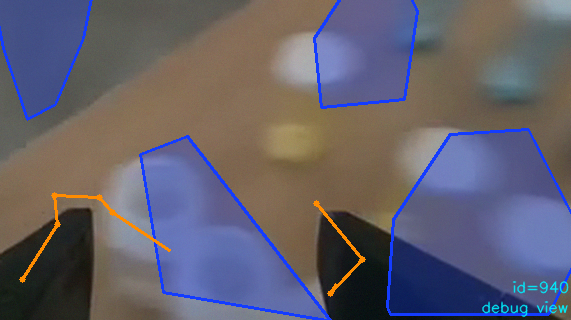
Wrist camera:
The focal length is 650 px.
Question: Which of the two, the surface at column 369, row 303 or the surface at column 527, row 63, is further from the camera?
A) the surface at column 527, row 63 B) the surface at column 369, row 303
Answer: A

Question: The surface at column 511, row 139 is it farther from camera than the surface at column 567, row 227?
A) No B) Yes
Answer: B

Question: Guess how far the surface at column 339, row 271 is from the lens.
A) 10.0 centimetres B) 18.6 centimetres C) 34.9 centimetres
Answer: A

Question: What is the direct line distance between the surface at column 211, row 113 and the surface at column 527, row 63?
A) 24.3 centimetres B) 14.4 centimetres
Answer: B

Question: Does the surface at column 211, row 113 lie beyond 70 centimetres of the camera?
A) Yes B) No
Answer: B

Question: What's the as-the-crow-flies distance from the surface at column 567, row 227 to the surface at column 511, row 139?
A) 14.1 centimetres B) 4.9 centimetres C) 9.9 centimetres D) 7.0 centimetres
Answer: C

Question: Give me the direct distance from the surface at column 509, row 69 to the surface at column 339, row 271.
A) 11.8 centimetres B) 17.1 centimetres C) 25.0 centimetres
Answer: C

